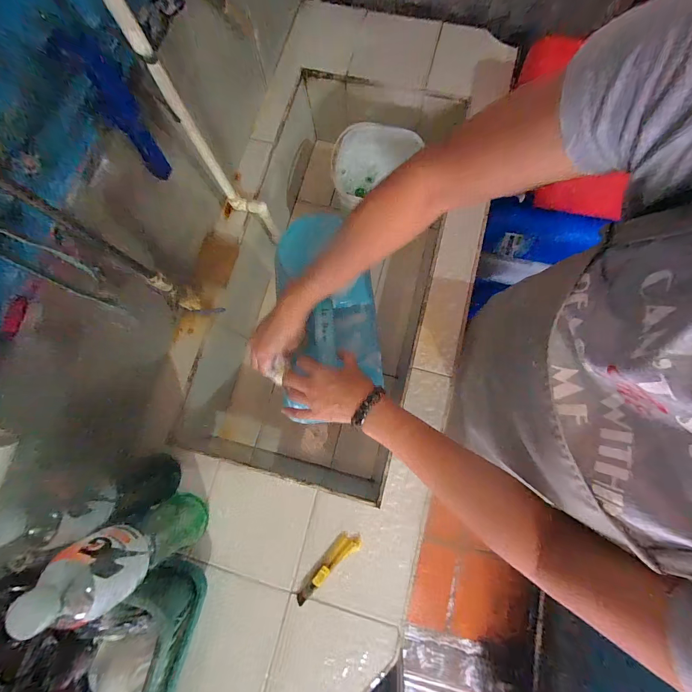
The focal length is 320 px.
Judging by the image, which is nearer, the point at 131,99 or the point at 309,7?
the point at 131,99

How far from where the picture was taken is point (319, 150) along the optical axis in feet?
3.360

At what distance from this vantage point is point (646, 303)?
0.194m

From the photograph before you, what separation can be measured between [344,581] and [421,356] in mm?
440

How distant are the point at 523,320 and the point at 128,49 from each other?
28.68 inches

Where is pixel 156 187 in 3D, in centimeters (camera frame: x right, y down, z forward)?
(-31.8, -26.5, 54.1)

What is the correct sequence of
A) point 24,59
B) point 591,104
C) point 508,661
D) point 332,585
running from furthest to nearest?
point 508,661 → point 332,585 → point 24,59 → point 591,104

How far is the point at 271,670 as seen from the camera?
55.9 cm

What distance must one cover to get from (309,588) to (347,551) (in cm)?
9.0

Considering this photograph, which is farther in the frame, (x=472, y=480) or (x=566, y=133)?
(x=472, y=480)

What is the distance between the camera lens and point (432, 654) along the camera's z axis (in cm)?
117.8

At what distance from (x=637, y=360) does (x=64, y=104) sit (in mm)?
624

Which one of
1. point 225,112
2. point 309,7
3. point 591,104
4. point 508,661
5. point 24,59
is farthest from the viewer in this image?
point 508,661

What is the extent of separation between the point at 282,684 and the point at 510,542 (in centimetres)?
52.4

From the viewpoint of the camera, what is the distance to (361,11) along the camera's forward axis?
2.745 feet

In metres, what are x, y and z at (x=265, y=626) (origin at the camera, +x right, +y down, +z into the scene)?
(-0.142, 0.495, 0.568)

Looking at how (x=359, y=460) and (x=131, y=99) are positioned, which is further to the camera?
(x=359, y=460)

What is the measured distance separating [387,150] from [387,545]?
2.929ft

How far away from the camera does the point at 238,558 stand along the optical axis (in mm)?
607

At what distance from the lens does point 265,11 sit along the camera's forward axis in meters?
0.865

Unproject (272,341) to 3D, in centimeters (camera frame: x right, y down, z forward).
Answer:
(-10.1, -0.6, 44.1)

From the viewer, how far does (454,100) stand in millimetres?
802

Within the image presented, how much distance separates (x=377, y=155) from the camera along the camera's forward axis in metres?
0.824
